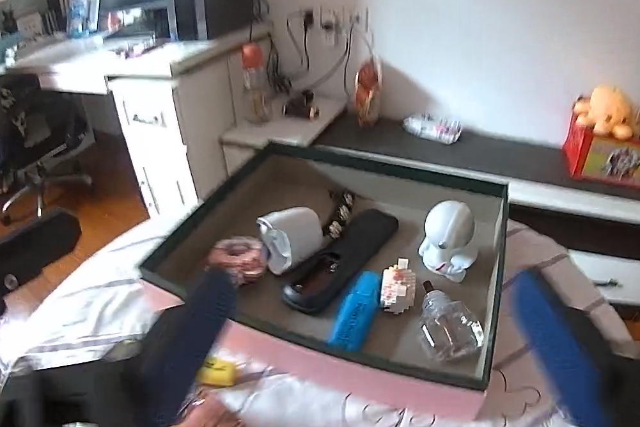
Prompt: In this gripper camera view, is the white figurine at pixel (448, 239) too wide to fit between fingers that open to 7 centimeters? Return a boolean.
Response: False

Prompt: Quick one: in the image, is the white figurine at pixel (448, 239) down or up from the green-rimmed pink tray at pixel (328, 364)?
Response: up

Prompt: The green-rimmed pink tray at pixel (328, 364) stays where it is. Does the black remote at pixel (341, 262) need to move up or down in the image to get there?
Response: down

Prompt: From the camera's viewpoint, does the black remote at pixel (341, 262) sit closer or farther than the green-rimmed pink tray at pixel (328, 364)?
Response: farther

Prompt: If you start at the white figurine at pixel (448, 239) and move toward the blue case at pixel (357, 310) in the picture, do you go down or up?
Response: down

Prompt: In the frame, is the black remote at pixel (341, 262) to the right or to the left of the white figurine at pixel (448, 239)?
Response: left

